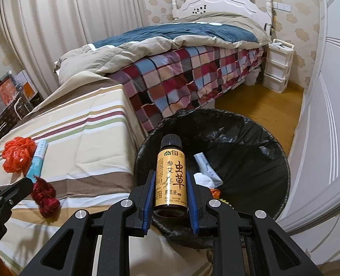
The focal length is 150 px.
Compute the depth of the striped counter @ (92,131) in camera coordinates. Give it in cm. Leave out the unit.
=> 21
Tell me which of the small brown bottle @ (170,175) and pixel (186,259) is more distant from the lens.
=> pixel (186,259)
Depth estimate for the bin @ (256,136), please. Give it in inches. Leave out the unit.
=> 11
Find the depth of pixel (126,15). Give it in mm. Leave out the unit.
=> 1609
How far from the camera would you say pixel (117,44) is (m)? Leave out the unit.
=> 0.62
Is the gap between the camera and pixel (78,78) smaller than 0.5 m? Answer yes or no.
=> yes
